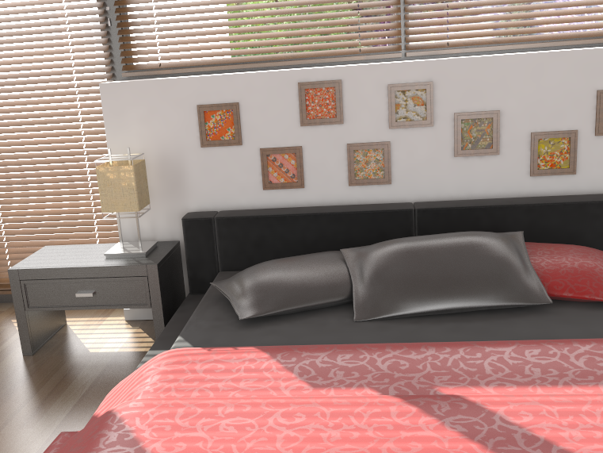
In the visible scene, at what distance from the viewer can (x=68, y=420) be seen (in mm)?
2598

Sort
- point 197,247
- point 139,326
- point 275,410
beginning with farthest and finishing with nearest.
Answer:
1. point 139,326
2. point 197,247
3. point 275,410

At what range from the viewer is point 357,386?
6.62ft

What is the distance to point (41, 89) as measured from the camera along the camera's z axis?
143 inches

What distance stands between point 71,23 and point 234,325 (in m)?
1.91

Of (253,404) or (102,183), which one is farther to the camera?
(102,183)

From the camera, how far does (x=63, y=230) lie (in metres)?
3.83

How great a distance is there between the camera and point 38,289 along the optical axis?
314cm

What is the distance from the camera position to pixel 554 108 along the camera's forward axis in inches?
126

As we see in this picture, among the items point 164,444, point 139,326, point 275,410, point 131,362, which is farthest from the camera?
point 139,326

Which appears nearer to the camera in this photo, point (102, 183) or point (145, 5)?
point (102, 183)

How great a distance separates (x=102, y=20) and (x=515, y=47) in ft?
6.65

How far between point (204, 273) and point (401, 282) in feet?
3.60

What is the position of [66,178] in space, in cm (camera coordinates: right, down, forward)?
(-127, -26, 376)

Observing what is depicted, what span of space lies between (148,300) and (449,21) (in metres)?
1.93

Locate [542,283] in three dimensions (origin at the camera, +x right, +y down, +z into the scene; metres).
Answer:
(0.90, 0.21, 2.66)

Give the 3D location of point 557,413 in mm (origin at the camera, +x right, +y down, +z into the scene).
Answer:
(638, 467, 1769)

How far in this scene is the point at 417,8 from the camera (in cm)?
341

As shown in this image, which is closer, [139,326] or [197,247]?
[197,247]

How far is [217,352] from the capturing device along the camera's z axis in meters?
2.30

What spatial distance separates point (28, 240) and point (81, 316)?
543mm

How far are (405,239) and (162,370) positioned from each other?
43.1 inches

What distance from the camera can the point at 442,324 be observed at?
8.21 ft
